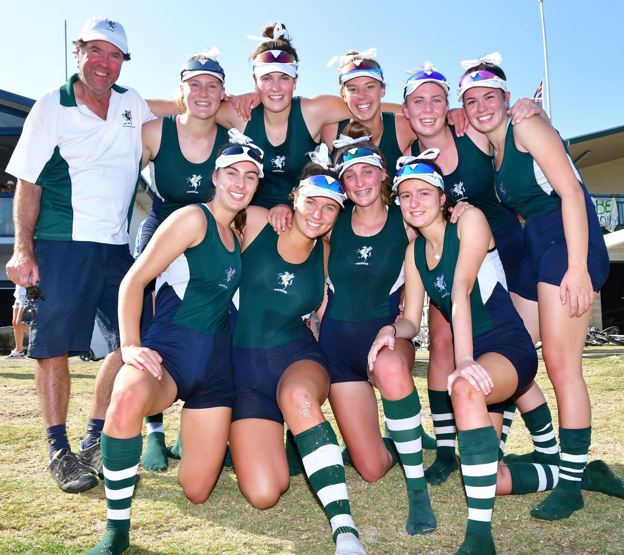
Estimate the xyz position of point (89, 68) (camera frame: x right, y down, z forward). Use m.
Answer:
(-1.78, -1.67, 4.30)

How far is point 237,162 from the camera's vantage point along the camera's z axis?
3805 millimetres

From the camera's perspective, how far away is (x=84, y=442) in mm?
4070

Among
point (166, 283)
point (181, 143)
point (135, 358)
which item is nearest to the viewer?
point (135, 358)

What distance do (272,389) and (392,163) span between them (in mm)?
2174

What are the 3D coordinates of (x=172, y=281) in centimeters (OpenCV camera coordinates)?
(-95, 3, 364)

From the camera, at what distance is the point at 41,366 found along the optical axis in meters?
4.09

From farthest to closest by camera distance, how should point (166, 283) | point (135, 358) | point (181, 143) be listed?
point (181, 143) > point (166, 283) > point (135, 358)

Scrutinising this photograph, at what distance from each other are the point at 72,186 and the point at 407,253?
267 centimetres

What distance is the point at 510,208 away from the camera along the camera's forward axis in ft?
14.2

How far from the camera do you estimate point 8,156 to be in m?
20.2

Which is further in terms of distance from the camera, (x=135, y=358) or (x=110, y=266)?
(x=110, y=266)

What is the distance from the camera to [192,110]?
171 inches

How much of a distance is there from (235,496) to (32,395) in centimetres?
453

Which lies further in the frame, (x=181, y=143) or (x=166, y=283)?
(x=181, y=143)

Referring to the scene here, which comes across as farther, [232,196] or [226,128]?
[226,128]

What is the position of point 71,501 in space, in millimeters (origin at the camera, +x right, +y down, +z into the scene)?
(-1593, 1487, 3564)

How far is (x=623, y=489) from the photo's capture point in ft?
11.7

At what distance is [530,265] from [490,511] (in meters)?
1.84

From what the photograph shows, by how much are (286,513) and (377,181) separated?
2.41 meters

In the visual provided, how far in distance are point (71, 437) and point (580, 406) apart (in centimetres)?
426

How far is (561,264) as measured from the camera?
11.3ft

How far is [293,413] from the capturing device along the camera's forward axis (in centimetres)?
320
